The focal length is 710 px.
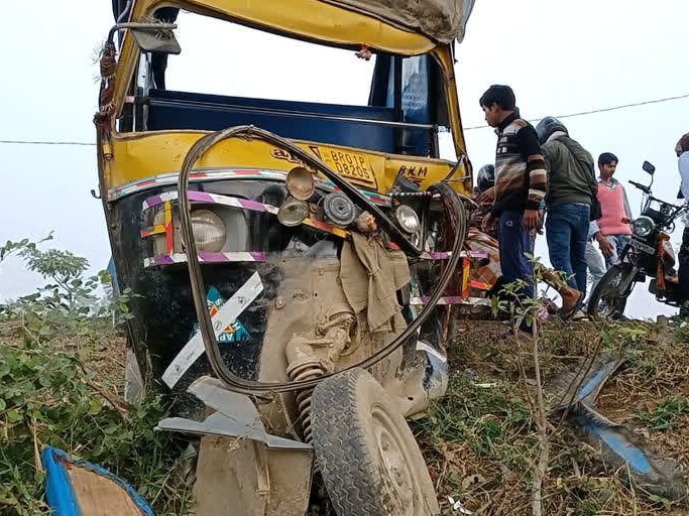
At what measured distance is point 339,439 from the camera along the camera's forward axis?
245cm

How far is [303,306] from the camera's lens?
318 cm

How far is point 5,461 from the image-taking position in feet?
8.39

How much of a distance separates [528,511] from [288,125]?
2923 mm

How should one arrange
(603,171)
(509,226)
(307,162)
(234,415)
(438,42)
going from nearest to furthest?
(234,415)
(307,162)
(438,42)
(509,226)
(603,171)

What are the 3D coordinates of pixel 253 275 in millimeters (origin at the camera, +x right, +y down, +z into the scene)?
(-394, 77, 3087)

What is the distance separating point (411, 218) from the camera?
11.8 feet

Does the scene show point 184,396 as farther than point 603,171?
No

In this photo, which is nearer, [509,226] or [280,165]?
[280,165]

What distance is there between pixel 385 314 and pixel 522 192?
2.34 meters

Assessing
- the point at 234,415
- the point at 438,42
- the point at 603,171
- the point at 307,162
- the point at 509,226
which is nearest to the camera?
the point at 234,415

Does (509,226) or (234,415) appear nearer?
(234,415)

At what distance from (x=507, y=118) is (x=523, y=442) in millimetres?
2789

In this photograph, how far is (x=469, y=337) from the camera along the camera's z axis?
553cm

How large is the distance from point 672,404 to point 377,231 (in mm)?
1747

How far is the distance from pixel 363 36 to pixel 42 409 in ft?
8.12

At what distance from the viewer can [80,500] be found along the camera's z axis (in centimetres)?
239

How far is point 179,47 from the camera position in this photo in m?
3.42

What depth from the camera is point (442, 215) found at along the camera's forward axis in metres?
3.98

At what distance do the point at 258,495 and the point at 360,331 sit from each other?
38.6 inches

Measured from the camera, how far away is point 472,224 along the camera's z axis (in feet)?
21.5

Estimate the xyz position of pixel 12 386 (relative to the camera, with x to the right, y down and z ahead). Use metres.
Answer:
(-1.18, 0.46, 2.54)

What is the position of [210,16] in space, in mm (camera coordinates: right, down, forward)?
(-678, -1221, 3591)
